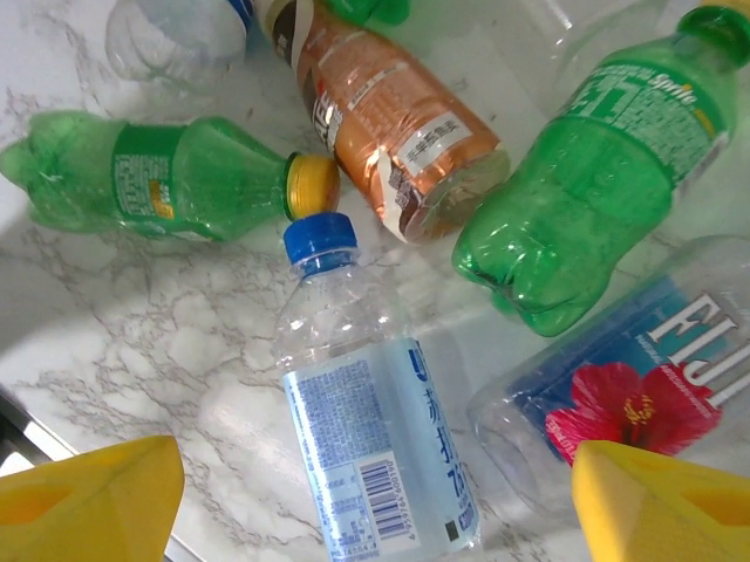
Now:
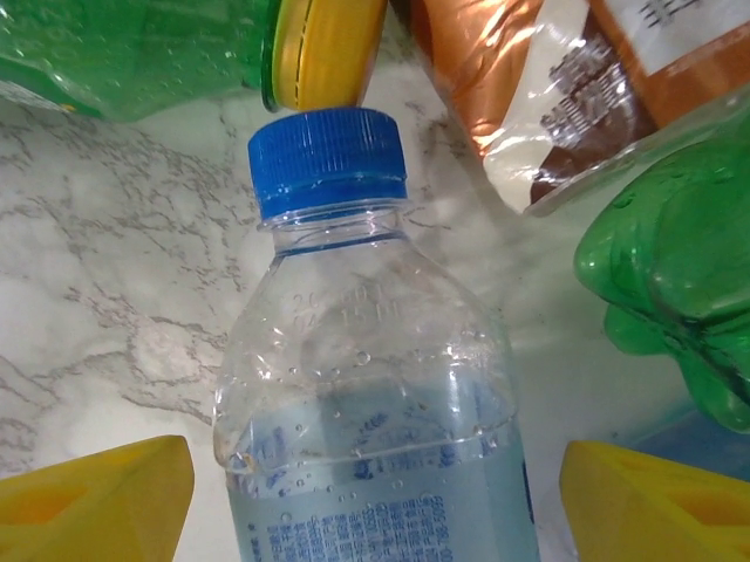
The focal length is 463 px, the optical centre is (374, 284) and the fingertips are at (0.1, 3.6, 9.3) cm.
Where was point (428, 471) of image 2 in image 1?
[360, 350]
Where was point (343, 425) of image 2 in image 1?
[326, 339]
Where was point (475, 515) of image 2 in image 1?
[383, 369]
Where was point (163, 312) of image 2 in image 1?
[256, 333]
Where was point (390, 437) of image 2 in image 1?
[344, 339]
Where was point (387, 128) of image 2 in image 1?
[341, 218]
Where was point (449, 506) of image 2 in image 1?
[370, 364]
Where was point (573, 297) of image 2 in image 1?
[476, 291]
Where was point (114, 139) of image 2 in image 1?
[229, 251]
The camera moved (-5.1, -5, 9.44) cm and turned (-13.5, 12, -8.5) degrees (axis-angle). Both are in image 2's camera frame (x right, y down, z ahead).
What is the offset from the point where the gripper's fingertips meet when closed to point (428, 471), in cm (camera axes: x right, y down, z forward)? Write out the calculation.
In image 1: (360, 350)
Lens distortion: small
With the camera's turn undone = (360, 350) rotated by (13.5, -12, 8.5) degrees = (259, 230)
Parallax in y = 230 - 471 = -241 px
Pixels from centre = 230 - 284 = -54 px
Depth = (focal length · move down - pixels from centre · move ahead) / parallax = (463 · (-5) - (-54) · 9.44) / (-241) = (-2315 - (-509.76)) / (-241) = -1805.24 / (-241) = 7.5 cm
Right of the camera = (x - centre x) · depth / focal length = (428 - 374) · 7.5 / 463 = 0.9 cm
Down from the camera = (y - centre y) · depth / focal length = (471 - 284) · 7.5 / 463 = 3.0 cm
Offset = (right, down, depth) - fingertips = (0.9, 3.0, 7.5) - (0.1, 3.6, 9.3) = (0.8, -0.6, -1.8) cm
Would the fingertips close on that exact spot? maybe
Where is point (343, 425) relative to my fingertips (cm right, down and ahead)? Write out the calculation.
In image 1: (326, 339)
Lens distortion: small
With the camera's turn undone = (326, 339) rotated by (13.5, -12, 8.5) degrees = (224, 214)
Parallax in y = 214 - 425 = -211 px
Pixels from centre = 214 - 284 = -70 px
Depth = (focal length · move down - pixels from centre · move ahead) / parallax = (463 · (-5) - (-70) · 9.44) / (-211) = (-2315 - (-660.8)) / (-211) = -1654.2 / (-211) = 7.8 cm
Right of the camera = (x - centre x) · depth / focal length = (343 - 374) · 7.8 / 463 = -0.5 cm
Down from the camera = (y - centre y) · depth / focal length = (425 - 284) · 7.8 / 463 = 2.4 cm
Offset = (right, down, depth) - fingertips = (-0.5, 2.4, 7.8) - (0.1, 3.6, 9.3) = (-0.6, -1.2, -1.5) cm
Would the fingertips close on that exact spot? maybe
